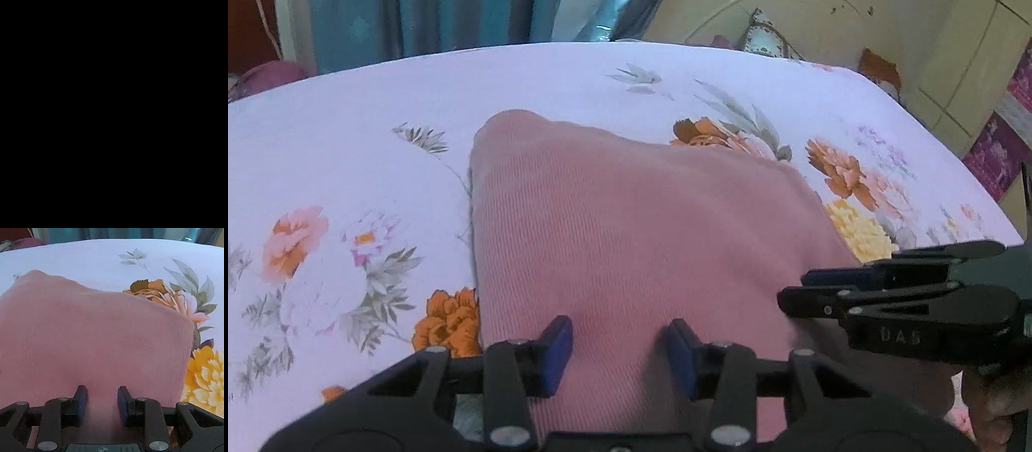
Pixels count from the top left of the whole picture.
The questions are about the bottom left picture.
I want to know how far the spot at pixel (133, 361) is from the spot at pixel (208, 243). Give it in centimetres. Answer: 113.7cm
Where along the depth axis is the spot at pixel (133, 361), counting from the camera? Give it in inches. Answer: 5.8in
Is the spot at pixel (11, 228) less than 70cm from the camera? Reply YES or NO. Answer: NO
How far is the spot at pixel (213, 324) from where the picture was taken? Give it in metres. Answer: 0.196m
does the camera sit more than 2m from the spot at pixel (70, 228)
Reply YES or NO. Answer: NO
